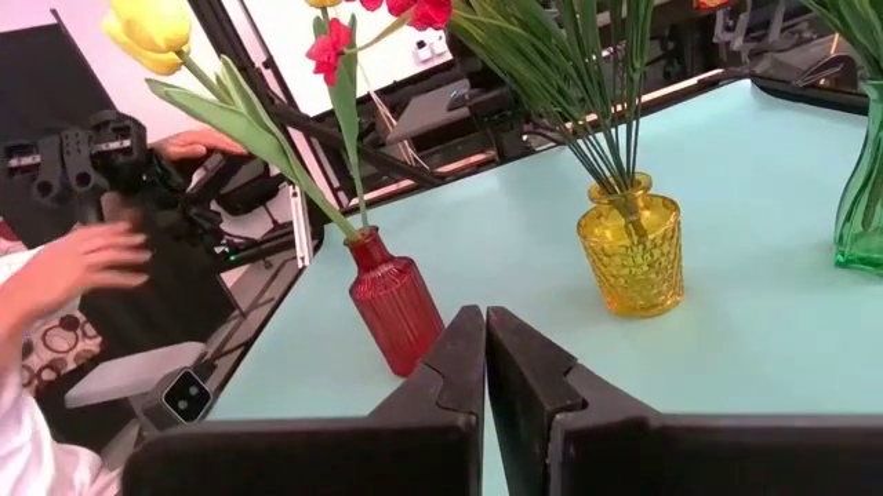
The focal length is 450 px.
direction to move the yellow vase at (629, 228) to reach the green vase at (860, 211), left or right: right
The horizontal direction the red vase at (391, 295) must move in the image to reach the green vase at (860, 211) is right.
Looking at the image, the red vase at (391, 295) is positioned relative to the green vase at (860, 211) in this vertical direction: down.
